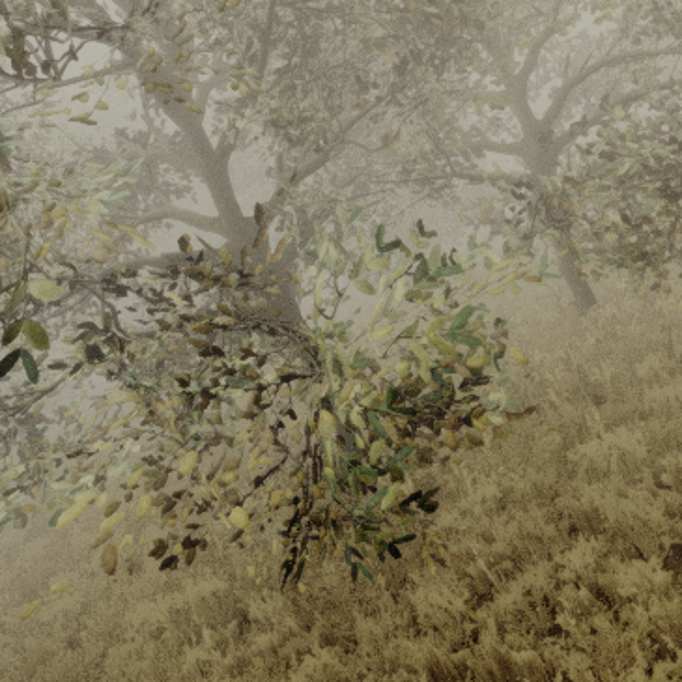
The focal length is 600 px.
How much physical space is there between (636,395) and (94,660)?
755 centimetres

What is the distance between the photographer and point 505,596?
5.18 metres

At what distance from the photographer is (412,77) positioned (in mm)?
9095

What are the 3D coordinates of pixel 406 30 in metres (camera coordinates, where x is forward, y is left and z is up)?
(7.66, -0.90, 4.25)

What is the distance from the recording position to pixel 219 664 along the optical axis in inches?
259

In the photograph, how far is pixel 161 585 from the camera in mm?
8594

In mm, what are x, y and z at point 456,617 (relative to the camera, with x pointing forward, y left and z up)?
(5467, -1014, -2334)

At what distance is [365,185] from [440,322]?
10.8 meters

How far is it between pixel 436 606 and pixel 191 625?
3.53m

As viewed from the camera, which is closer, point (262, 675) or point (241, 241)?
point (262, 675)

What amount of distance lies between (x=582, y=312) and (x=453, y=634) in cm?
817

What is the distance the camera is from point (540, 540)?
6.02 meters

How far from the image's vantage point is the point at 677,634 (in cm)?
452

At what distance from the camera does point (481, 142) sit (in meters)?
11.2

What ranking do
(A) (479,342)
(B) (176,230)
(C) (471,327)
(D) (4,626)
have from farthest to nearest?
1. (B) (176,230)
2. (D) (4,626)
3. (C) (471,327)
4. (A) (479,342)

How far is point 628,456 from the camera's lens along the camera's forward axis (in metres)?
6.55

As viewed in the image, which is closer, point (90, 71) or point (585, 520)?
point (90, 71)

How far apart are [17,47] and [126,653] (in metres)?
6.80

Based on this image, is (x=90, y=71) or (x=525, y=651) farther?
(x=525, y=651)

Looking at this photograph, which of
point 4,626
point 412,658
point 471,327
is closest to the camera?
point 471,327

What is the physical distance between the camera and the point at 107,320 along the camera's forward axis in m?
6.12

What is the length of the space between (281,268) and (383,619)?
17.8ft

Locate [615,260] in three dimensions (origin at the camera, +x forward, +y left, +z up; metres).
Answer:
(7.44, -3.53, 1.06)
